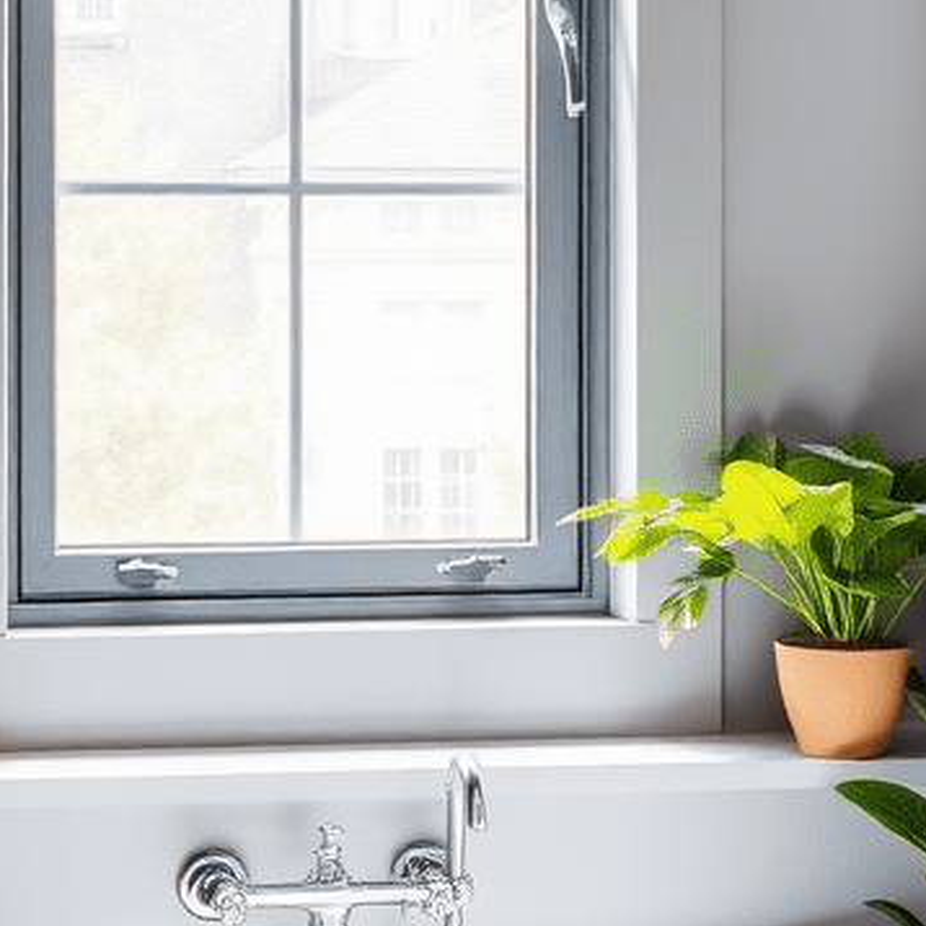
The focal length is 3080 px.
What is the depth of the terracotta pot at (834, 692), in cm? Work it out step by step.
Edge pixels: (775, 668), (912, 668)
True span ≈ 12.7 cm
Apparent span = 912 - 775 = 137 px
Distance = focal length * true span / apparent span = 3080 * 12.7 / 137 = 285.5 cm
